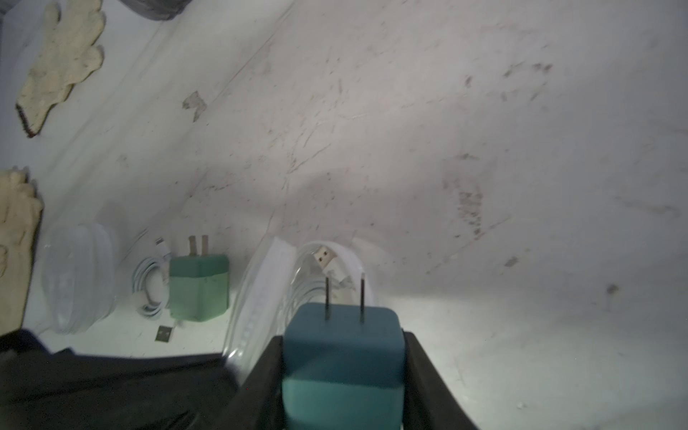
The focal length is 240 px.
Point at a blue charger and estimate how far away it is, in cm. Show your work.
Location: (342, 347)
Edges: (282, 354), (405, 354)
Apparent size = 405 − 282 = 123 px
Actual size ≈ 4.0 cm
Distance = focal length × actual size / apparent size = 240 × 4.0 / 123 = 7.8 cm
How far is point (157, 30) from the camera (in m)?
0.27
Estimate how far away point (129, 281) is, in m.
0.26
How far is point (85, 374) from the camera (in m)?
0.09
